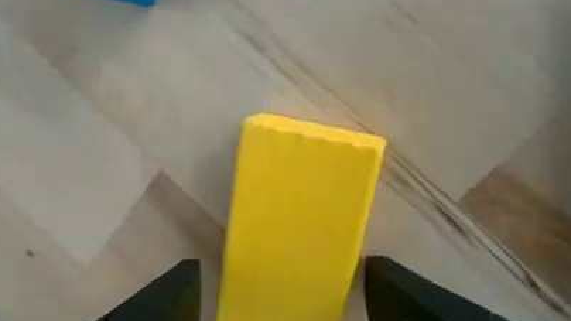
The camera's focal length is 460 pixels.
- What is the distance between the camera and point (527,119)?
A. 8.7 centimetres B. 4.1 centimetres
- A
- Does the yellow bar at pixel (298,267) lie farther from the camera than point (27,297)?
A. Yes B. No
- B
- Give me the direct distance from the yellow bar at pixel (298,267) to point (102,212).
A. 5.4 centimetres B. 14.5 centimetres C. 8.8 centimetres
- A
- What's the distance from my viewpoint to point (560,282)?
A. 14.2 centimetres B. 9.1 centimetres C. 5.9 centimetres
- B
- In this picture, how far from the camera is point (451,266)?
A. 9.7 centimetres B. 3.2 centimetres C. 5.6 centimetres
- A
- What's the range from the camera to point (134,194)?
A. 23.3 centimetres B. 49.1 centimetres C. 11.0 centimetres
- C
